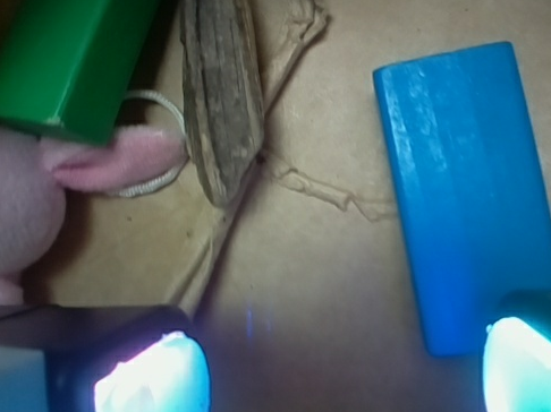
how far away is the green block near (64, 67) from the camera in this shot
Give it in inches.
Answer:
Around 3.0 inches.
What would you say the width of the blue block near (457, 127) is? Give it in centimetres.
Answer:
Best guess: 2.9 centimetres.
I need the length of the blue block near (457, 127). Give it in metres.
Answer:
close to 0.052 metres
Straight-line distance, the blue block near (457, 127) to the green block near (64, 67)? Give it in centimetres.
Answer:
Around 8.3 centimetres, point to point.
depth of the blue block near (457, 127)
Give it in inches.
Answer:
Roughly 2.9 inches from the viewpoint.
